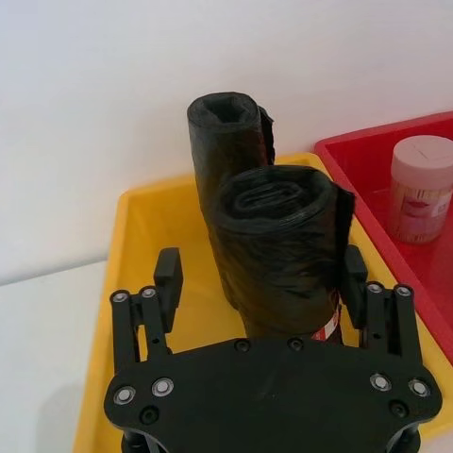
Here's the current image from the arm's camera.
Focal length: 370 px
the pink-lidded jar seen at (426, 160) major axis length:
3.7 inches
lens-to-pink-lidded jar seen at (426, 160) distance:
11.5 inches
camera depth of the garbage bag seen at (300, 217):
5.2 inches
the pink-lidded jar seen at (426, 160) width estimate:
1.9 inches
